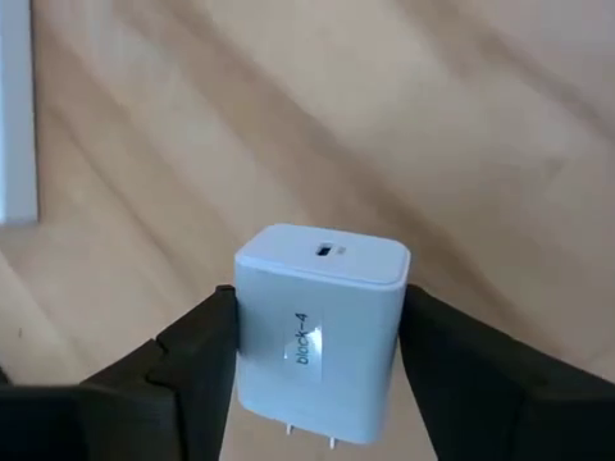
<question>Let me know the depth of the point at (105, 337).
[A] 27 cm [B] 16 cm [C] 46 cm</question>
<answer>B</answer>
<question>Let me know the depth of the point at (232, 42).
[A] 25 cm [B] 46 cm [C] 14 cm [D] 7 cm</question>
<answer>C</answer>
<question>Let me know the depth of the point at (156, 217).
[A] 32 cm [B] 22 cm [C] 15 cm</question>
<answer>C</answer>
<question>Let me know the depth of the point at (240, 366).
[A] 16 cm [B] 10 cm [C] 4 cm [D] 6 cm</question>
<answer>B</answer>
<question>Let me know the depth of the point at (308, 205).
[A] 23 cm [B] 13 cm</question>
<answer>B</answer>
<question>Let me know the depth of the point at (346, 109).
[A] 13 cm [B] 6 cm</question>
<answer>A</answer>
